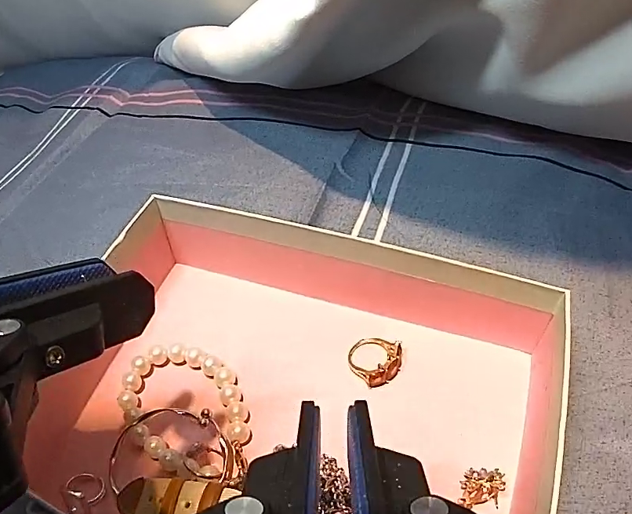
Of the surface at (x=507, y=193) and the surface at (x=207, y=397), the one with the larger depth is the surface at (x=507, y=193).
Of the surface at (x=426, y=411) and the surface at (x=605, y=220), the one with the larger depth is the surface at (x=605, y=220).
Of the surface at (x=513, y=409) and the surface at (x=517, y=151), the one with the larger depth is the surface at (x=517, y=151).
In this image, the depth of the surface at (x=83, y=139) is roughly 37.1 cm.
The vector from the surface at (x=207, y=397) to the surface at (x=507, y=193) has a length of 20.9 cm.
